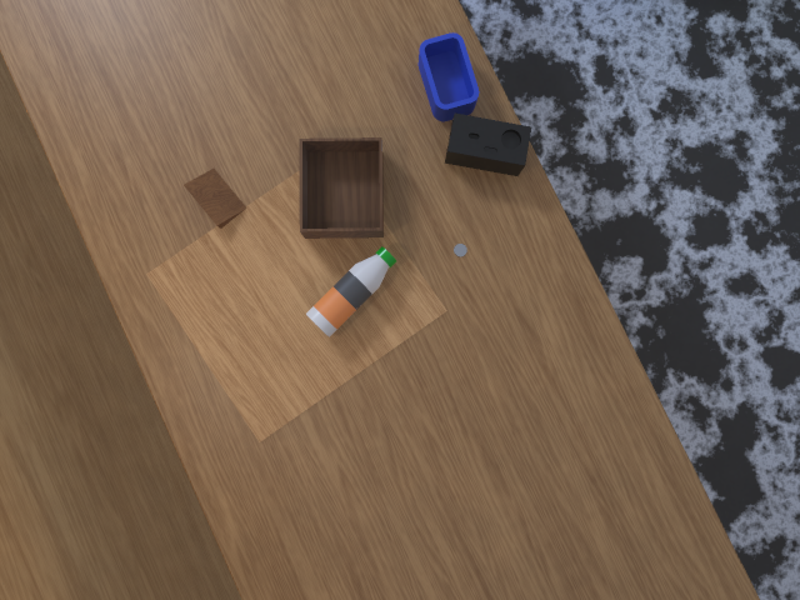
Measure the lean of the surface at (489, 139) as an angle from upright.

90 deg

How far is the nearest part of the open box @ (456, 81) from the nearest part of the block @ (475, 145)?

0.4 inches

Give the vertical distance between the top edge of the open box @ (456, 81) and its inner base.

1.7 inches

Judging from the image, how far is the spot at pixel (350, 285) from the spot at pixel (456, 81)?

13.4 inches

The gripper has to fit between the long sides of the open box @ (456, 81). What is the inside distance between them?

2.0 inches

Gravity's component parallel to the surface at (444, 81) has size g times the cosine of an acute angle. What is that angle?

90 deg

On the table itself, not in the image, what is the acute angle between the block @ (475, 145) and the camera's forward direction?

83 deg

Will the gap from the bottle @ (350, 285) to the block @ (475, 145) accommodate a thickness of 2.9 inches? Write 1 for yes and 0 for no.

1

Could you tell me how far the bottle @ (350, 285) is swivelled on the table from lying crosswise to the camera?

45 deg

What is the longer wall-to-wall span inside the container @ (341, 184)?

4.8 inches

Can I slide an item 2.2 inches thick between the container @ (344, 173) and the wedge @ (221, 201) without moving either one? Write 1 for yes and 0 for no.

1

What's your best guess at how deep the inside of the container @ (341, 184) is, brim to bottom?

2.0 inches

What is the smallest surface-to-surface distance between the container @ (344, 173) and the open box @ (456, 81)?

3.5 inches

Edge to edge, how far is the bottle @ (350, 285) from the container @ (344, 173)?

0.7 inches

